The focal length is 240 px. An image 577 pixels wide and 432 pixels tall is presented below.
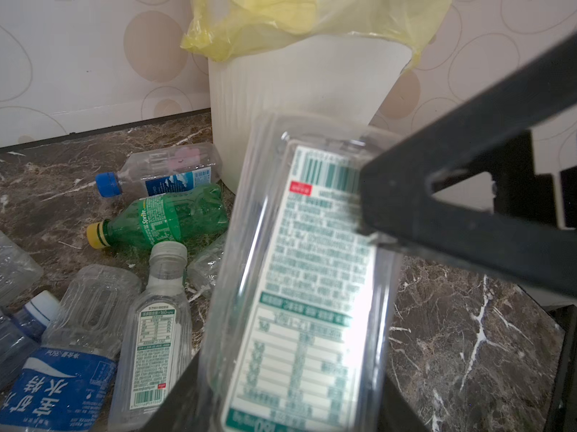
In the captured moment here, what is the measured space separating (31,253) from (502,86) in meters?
0.418

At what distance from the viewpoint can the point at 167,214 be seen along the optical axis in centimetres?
28.5

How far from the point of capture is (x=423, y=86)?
0.532 m

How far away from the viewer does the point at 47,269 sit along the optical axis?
27.3 centimetres

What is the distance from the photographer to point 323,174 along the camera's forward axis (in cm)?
7.0

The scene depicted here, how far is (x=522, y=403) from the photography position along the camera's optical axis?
13.42 inches

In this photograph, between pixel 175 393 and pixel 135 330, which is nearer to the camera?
pixel 175 393

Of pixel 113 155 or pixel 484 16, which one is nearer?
pixel 113 155

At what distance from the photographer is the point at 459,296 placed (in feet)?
1.355

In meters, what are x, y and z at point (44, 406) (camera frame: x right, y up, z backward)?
(-0.178, -0.130, -0.172)

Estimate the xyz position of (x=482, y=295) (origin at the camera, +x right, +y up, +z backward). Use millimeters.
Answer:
(335, -129, -427)

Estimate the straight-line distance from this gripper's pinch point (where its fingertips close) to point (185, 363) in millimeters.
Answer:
172

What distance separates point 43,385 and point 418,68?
71.5 cm

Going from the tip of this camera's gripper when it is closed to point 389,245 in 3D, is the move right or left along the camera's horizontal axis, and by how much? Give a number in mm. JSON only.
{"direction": "right", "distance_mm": 30}

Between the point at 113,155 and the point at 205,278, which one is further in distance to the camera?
the point at 113,155

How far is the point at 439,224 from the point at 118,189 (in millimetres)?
373

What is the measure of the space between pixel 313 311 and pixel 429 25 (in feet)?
0.880

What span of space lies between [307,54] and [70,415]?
1.078ft

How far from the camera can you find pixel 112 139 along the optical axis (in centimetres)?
39.9

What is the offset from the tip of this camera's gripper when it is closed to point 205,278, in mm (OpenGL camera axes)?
(-89, -13, -172)

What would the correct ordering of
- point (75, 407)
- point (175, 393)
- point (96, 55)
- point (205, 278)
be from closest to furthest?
1. point (175, 393)
2. point (75, 407)
3. point (205, 278)
4. point (96, 55)

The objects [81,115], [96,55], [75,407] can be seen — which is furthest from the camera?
[81,115]

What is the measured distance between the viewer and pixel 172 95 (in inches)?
18.91

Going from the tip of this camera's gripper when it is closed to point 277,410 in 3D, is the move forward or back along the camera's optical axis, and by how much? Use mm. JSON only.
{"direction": "back", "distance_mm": 38}

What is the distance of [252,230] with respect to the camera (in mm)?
67

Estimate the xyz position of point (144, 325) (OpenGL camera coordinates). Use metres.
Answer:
(-0.132, -0.094, -0.218)

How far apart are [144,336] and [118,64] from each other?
40.7cm
